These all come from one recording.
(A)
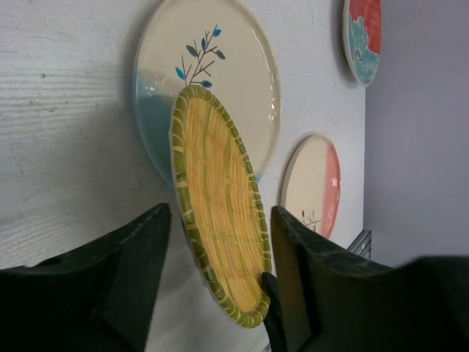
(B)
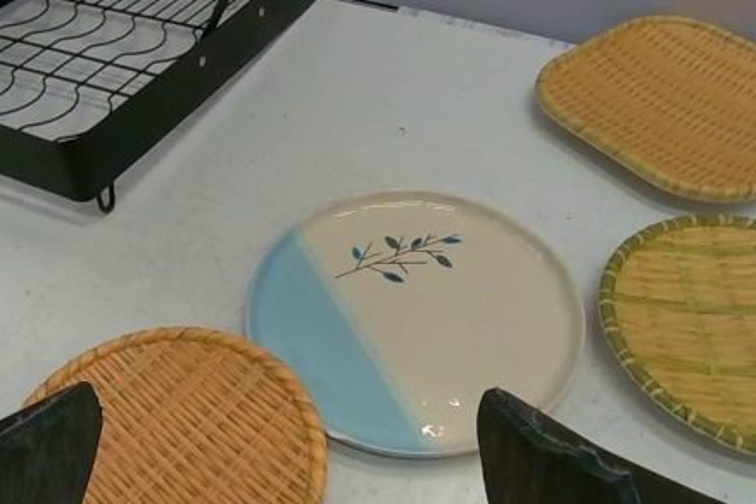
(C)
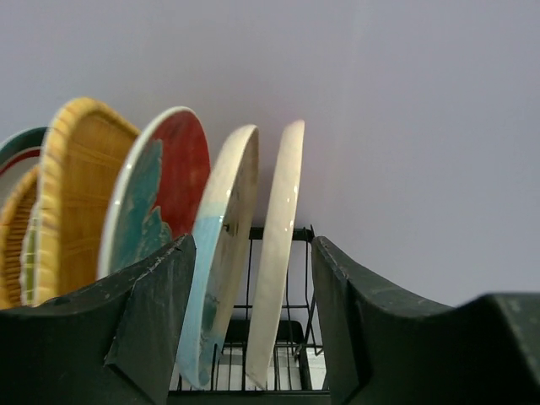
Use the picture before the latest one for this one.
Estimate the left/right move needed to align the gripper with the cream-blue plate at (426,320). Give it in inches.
right by 2.9

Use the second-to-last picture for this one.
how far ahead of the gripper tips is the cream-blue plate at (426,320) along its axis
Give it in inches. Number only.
7.4

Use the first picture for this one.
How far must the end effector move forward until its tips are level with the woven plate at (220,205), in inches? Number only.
1.1

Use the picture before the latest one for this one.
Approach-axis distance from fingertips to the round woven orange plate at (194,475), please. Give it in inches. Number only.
3.4

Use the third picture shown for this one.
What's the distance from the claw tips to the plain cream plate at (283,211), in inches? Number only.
1.5

